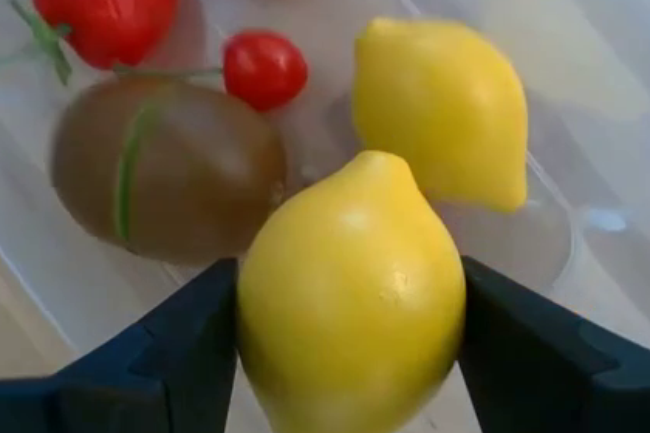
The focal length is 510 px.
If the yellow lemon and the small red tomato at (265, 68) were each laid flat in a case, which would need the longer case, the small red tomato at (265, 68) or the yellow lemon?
the yellow lemon
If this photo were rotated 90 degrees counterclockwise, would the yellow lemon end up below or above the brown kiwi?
above
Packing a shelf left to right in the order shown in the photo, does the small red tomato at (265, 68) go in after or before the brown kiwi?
after
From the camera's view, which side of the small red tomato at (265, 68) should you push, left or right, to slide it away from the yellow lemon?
right
